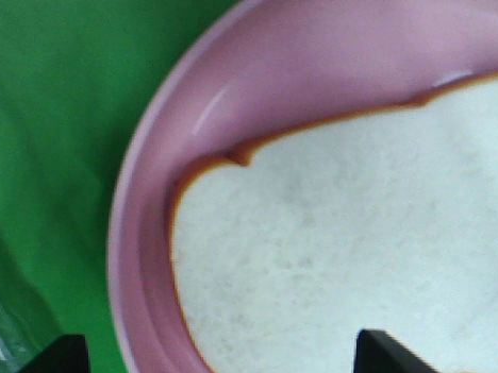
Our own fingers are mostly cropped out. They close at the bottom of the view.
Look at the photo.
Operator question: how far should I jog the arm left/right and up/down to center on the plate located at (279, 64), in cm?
right 2.1, up 6.2
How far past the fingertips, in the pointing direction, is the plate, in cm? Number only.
8.2
